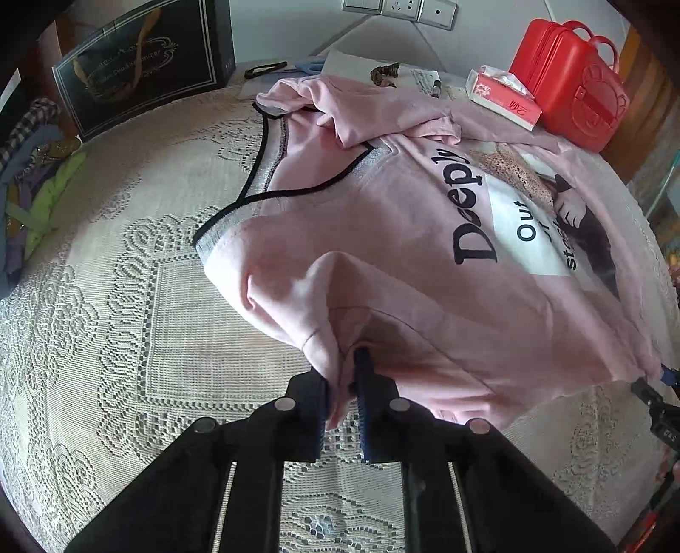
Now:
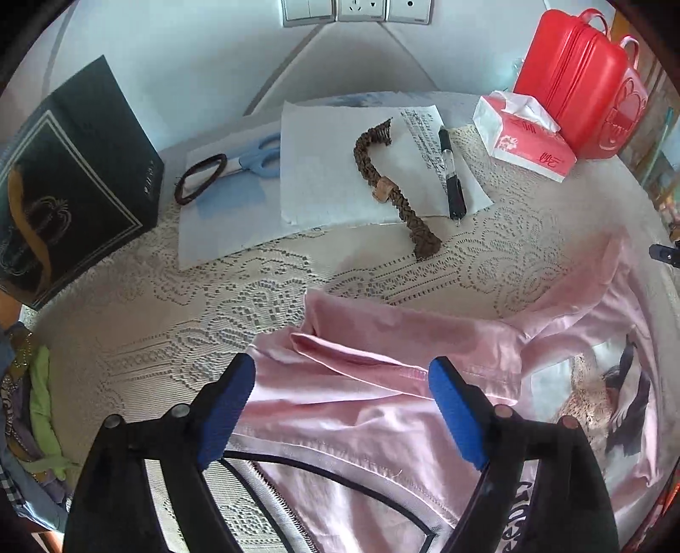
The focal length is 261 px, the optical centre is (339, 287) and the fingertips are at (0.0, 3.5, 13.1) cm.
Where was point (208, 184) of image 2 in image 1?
[271, 71]
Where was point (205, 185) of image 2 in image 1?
[269, 71]
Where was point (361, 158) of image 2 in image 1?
[374, 77]
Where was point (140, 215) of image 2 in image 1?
[218, 76]
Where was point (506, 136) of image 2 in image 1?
[480, 84]
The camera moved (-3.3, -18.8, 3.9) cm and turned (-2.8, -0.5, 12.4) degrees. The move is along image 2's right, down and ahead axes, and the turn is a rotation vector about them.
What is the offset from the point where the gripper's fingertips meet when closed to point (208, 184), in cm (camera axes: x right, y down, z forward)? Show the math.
Match in image 1: (271, 71)
Lens distortion: too large to triangulate
Depth ≈ 21.0 cm
Right of the camera ≈ -12.3 cm
Down from the camera ≈ -9.6 cm
Offset = (right, down, depth) - fingertips = (-12.3, -9.6, 21.0) - (0.0, 3.5, 13.1) = (-12.3, -13.1, 7.9) cm
Would the fingertips close on that exact spot? no
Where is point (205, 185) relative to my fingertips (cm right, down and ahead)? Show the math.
Match in image 1: (269, 71)
Lens distortion: too large to triangulate
Depth ≈ 20.8 cm
Right of the camera ≈ -12.5 cm
Down from the camera ≈ -9.5 cm
Offset = (right, down, depth) - fingertips = (-12.5, -9.5, 20.8) - (0.0, 3.5, 13.1) = (-12.5, -13.0, 7.7) cm
Would the fingertips close on that exact spot? no
